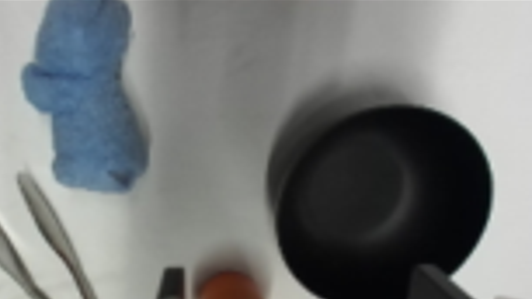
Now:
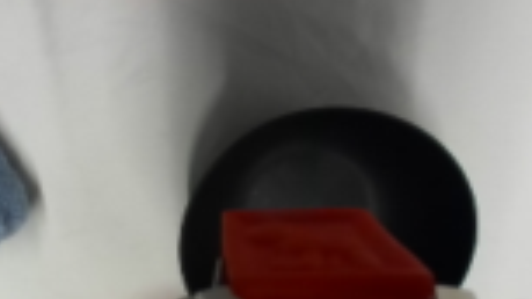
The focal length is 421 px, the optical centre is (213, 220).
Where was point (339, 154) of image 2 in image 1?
[388, 145]
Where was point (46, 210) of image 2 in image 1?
[151, 165]
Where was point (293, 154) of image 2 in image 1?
[355, 141]
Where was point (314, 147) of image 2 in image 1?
[371, 137]
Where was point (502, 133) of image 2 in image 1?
[502, 143]
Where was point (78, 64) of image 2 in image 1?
[204, 49]
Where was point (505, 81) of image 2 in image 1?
[509, 105]
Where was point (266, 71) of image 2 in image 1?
[345, 75]
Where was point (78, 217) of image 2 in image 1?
[176, 174]
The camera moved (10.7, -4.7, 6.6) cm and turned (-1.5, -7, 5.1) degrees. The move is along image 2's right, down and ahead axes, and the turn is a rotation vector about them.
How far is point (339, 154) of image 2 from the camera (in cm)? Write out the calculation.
Match in image 1: (388, 145)
Lens distortion: small
Without the rotation = (388, 145) rotated by (1.5, 7, -5.1) degrees = (444, 110)
Parallax in x = 444 - 339 = 105 px
Pixels from centre = 444 - 213 = 231 px
Depth = (focal length · move right - pixels from centre · move ahead) / parallax = (421 · 10.7 - 231 · 6.6) / 105 = (4504.7 - 1524.6) / 105 = 2980.1 / 105 = 28.4 cm
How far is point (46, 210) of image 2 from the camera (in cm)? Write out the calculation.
Match in image 1: (151, 165)
Lens distortion: small
Without the rotation = (151, 165) rotated by (1.5, 7, -5.1) degrees = (198, 158)
Parallax in x = 198 - 46 = 152 px
Pixels from centre = 198 - 213 = -15 px
Depth = (focal length · move right - pixels from centre · move ahead) / parallax = (421 · 10.7 - (-15) · 6.6) / 152 = (4504.7 - (-99)) / 152 = 4603.7 / 152 = 30.3 cm
